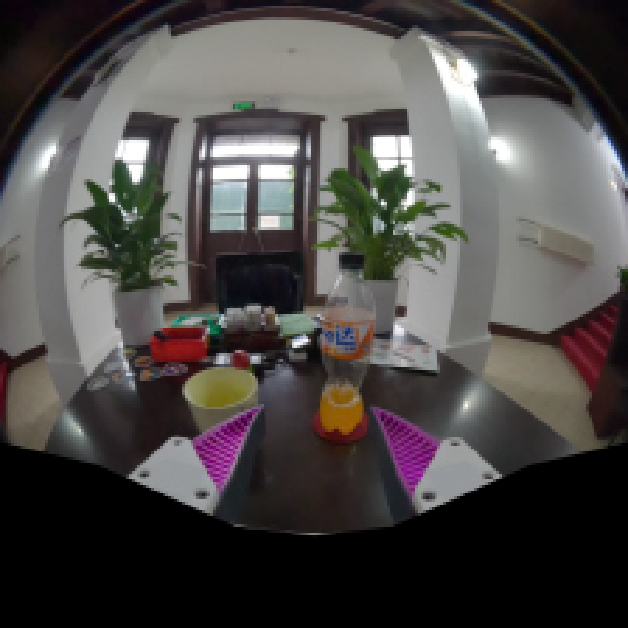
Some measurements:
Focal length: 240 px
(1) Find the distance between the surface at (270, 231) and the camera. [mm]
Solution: 3581 mm.
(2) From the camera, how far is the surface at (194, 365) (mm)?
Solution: 491 mm.
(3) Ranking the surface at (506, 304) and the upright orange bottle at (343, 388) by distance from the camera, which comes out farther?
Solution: The surface at (506, 304).
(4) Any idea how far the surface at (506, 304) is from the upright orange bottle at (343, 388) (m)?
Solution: 3.140 m.
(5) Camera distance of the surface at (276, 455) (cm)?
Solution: 27.7 cm.
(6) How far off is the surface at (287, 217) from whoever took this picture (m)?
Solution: 3.579 m.
